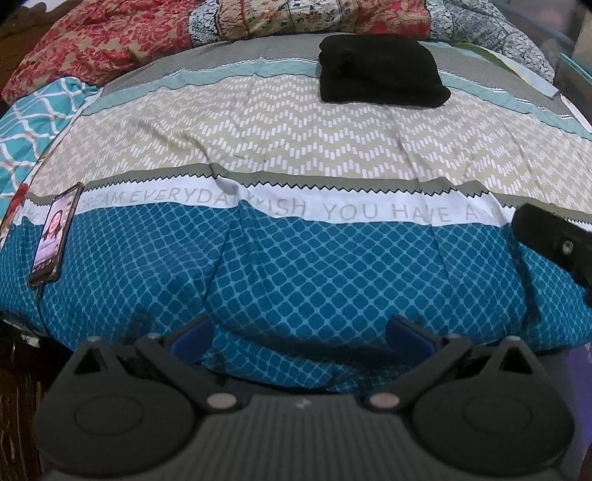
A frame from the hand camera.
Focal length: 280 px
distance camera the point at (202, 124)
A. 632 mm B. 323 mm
B.
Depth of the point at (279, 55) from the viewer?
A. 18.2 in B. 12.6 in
A.
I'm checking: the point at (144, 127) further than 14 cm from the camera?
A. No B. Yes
B.
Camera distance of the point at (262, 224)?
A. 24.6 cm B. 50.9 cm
A.
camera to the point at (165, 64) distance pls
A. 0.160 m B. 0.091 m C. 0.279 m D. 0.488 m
D.
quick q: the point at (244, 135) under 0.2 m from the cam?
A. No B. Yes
A.
